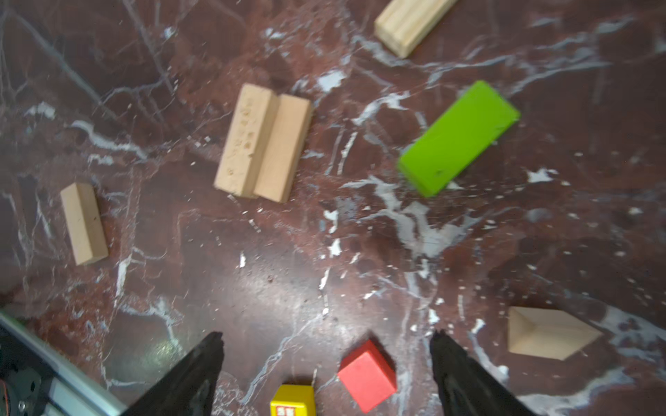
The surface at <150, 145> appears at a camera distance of 23cm.
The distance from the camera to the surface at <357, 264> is 18cm.
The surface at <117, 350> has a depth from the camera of 24cm.
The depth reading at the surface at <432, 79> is 17cm.
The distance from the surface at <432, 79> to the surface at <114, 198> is 32cm.
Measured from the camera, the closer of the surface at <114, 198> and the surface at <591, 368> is the surface at <591, 368>.
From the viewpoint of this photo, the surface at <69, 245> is 26cm away.
